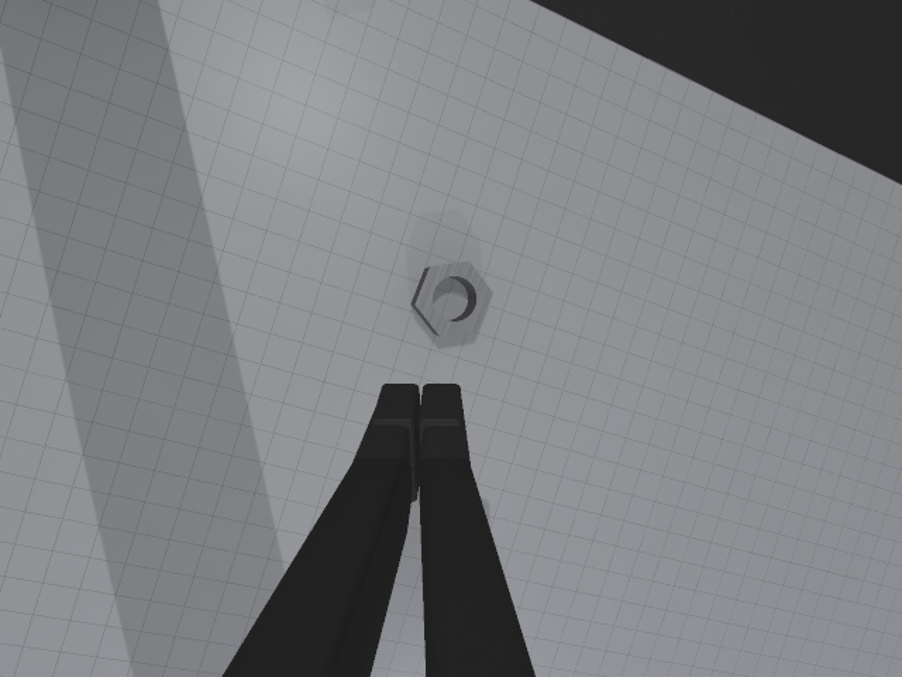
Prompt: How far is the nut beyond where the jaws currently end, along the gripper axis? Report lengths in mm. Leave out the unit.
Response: 109

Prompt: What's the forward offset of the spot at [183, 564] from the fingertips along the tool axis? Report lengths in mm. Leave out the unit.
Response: 51

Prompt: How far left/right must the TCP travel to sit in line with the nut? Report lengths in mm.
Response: right: 16

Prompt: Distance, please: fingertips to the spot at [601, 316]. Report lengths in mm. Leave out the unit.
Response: 157

